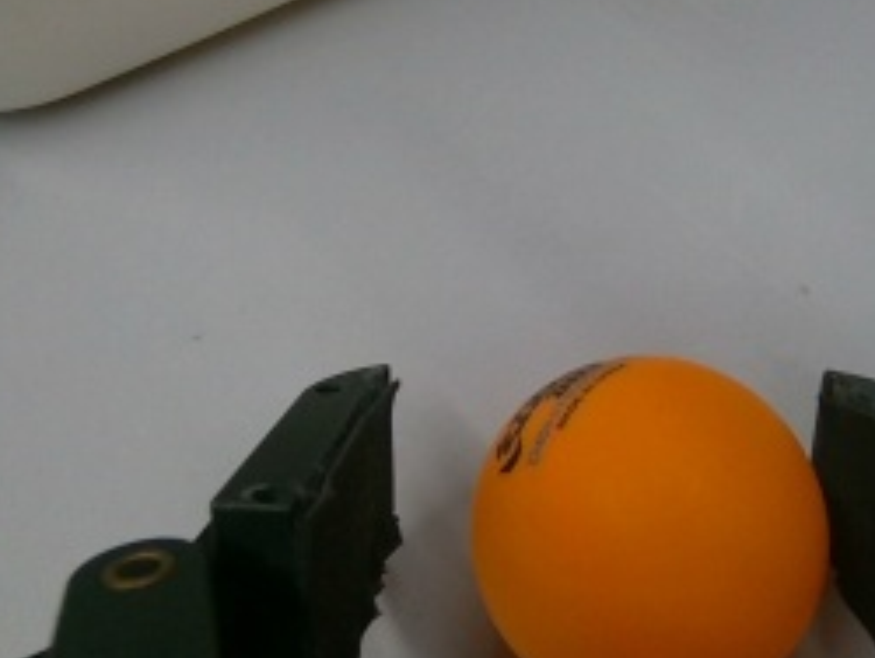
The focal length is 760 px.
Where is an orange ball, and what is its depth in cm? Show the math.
Location: (649, 512)
Endpoints: (474, 537), (827, 537)
Size in pixels = 827 − 474 = 353 px
Real size ≈ 3.7 cm
Depth = focal length × real size / size in pixels = 760 × 3.7 / 353 = 8.0 cm
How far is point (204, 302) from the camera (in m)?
0.137
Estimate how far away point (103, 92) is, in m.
0.171
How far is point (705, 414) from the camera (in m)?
0.078
